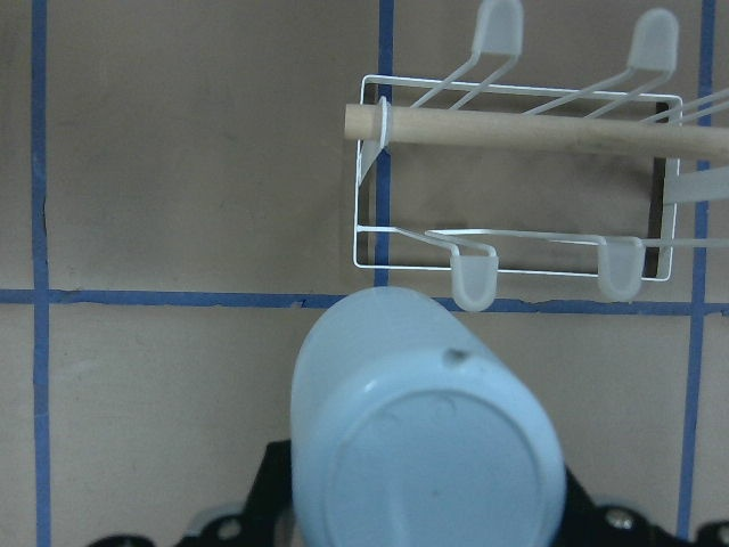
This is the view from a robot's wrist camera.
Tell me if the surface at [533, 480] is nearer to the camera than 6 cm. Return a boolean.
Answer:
False
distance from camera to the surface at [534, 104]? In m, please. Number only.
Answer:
0.376
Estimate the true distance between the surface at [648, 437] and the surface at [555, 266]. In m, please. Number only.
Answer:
0.149
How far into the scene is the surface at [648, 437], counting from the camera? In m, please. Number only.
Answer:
0.395
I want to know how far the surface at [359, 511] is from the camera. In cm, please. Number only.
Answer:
11.7
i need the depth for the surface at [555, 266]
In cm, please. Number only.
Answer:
38.4
